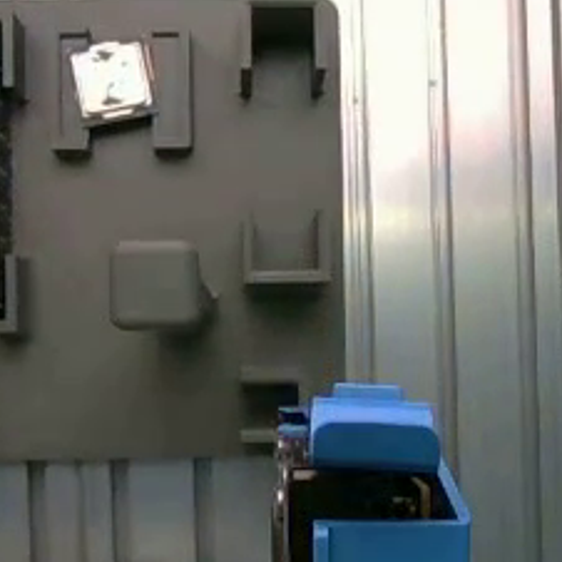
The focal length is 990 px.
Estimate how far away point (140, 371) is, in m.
0.465
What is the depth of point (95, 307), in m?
0.463
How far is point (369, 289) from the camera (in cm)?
47.7
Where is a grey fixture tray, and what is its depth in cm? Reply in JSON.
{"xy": [125, 282], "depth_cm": 32.7}
